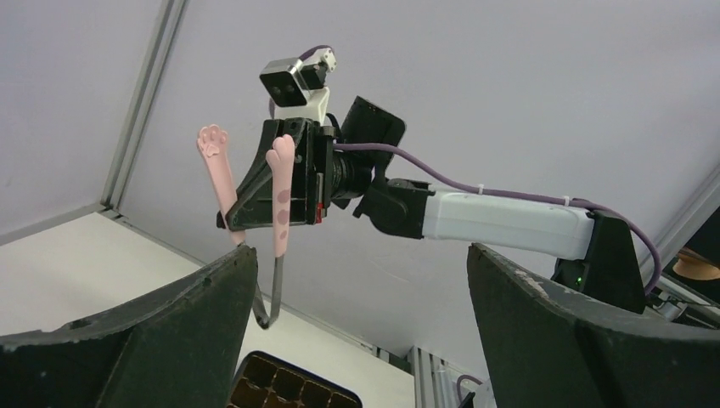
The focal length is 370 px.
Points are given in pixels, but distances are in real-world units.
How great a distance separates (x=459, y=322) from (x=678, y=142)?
53.8 centimetres

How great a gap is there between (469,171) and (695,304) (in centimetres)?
63.3

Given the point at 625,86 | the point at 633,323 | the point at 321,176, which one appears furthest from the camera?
the point at 625,86

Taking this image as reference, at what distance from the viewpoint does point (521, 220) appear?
15.77 inches

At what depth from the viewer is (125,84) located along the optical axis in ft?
2.15

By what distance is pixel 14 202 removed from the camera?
0.56 m

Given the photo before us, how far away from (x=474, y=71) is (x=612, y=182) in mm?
335

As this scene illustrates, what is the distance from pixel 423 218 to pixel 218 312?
0.32m

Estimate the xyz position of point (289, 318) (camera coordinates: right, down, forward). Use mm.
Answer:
(-145, 216, 702)

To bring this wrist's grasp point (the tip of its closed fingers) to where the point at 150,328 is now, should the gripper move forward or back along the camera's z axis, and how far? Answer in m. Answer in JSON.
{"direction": "back", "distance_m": 0.074}

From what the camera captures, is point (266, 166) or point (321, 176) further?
point (321, 176)

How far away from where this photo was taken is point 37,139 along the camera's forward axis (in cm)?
54.1

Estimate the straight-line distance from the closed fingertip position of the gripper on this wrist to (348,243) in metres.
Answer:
0.63

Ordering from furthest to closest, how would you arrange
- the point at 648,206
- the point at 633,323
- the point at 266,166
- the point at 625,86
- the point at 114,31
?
the point at 648,206 → the point at 625,86 → the point at 114,31 → the point at 266,166 → the point at 633,323

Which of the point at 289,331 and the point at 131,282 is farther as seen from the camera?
the point at 289,331

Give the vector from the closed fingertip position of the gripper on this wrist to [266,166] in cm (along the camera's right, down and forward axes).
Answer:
(-8.7, -5.3, 17.7)

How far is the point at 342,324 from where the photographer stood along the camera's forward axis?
0.83m

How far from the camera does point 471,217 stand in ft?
1.34

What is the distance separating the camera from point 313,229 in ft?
2.52

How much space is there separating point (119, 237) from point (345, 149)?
52.4cm

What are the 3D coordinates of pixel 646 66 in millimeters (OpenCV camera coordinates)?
(483, -238, 624)

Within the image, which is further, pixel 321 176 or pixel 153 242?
pixel 153 242

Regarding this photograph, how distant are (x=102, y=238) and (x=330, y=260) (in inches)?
16.57

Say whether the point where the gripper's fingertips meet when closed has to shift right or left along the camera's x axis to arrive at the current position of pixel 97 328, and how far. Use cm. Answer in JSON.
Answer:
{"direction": "left", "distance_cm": 5.0}

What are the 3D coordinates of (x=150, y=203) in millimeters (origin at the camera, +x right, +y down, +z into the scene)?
(-460, -4, 779)

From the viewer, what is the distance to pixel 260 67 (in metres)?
0.68

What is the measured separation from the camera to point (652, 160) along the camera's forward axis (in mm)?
667
